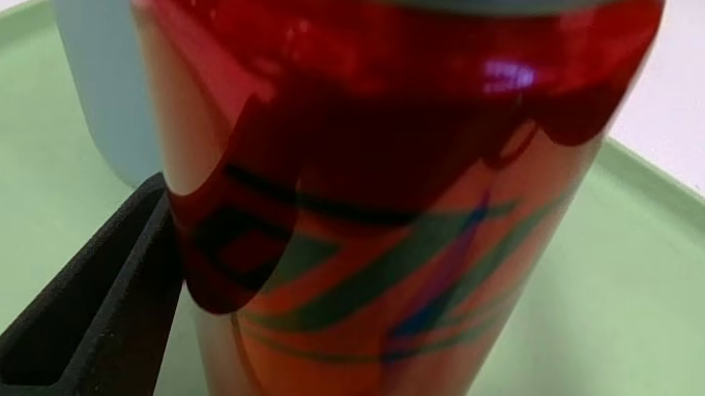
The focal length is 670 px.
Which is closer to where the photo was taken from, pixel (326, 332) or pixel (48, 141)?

Pixel (326, 332) sits closer.

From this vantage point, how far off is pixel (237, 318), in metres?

Depth: 0.092 m.

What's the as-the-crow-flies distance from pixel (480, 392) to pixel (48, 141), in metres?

Looks like 0.159 m.

